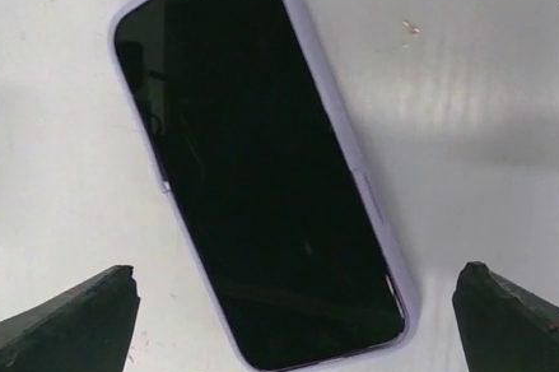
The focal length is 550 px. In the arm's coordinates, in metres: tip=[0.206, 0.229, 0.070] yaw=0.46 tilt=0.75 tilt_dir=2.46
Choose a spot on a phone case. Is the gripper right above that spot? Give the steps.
Phone case: at (403, 288)
Going straight down, the gripper lands at: (347, 234)
Offset right in the picture ≈ 0.019 m
Offset up in the picture ≈ -0.018 m
Picture right, in the arm's axes = (cos(yaw), sin(yaw)) = (cos(0.46), sin(0.46)) = (0.896, 0.444)
Picture up, in the arm's axes = (-sin(yaw), cos(yaw)) = (-0.444, 0.896)
Move = offset right · picture right + offset up · picture up = 0.019 · (0.896, 0.444) + (-0.018) · (-0.444, 0.896) = (0.025, -0.008) m
New position = tip + move = (0.206, 0.229) + (0.025, -0.008) = (0.231, 0.221) m
Distance to move = √(0.025² + (-0.008)²) = 0.026 m
Lined up (within 0.02 m)? 0.026 ≥ 0.02, so no
